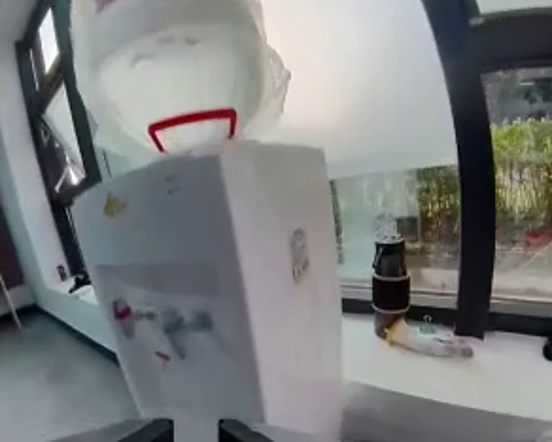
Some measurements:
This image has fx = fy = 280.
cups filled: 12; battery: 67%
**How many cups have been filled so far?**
12 cups have been filled so far.

**From the camera's point of view, is the spot at pixel 42,316 more than 410 cm away? Answer yes or no.**
No.

**Checking: how far is the spot at pixel 33,388 from my camera right now, in cm? Reply in plain English.**
Around 102.3 cm.

**How much extra depth does the spot at pixel 23,357 have over the dispenser at 222,288, in cm? Reply in plain English.**
Close to 108.5 cm.

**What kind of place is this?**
Indoors, beside large windows

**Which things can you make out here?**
I can see a white water dispenser with a big bottle on top, a dark bottle-like item on the windowsill, a clear plastic item next to it, and windows with greenery outside.

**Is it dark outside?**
No, it's daylight

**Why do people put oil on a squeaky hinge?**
Oil reduces the friction between the moving parts, which stops the squeak.

